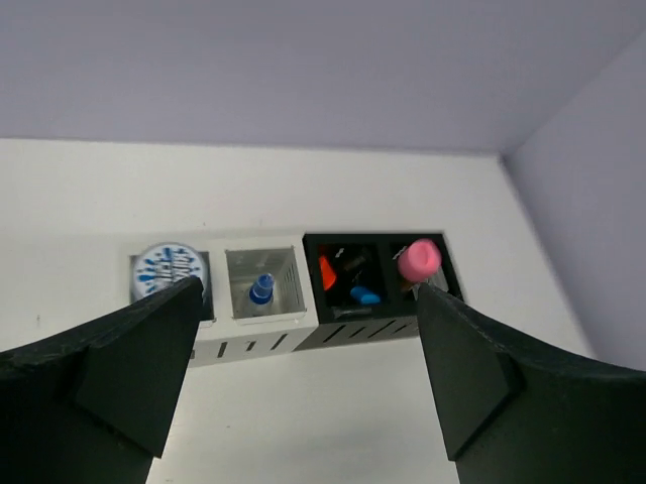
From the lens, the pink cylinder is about 46 cm away.
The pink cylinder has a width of 5 cm.
